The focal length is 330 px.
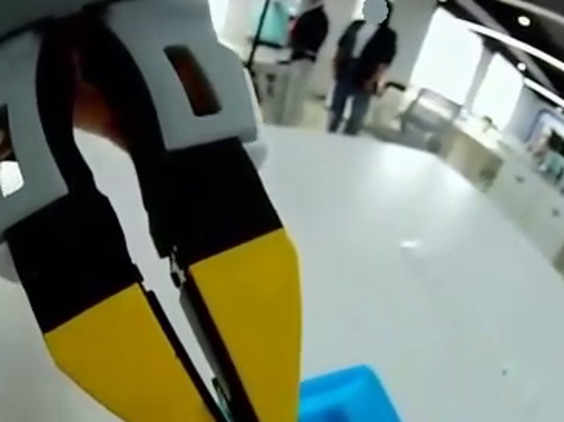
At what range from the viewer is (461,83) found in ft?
13.095

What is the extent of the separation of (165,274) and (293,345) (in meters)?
0.271

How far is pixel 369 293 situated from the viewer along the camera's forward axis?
359 mm

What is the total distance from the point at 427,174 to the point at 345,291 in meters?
0.584

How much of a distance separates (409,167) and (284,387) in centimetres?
82.7

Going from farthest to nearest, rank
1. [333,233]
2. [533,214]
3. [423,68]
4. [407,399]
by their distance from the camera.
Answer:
[423,68] > [533,214] > [333,233] > [407,399]

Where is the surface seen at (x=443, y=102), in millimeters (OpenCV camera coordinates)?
(1405, -1021, 2535)

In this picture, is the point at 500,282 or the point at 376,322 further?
the point at 500,282

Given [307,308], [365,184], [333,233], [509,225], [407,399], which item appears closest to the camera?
[407,399]

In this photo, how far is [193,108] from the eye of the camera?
0.073 metres

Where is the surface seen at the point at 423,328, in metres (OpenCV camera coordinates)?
(0.165, 0.128, 0.333)

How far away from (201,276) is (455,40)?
500.4cm

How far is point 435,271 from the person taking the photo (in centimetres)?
43.8

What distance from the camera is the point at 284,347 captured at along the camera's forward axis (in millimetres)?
62

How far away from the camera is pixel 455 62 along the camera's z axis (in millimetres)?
3831

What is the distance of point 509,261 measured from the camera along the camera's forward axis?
55.9cm

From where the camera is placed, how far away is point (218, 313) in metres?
0.058

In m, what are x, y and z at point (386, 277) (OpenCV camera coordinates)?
(0.132, 0.080, 0.390)

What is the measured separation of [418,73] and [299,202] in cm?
422.2

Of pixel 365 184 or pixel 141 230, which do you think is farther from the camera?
pixel 365 184

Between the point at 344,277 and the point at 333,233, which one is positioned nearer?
the point at 344,277

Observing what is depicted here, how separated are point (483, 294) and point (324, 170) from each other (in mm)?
358

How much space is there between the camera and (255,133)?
7.4 cm
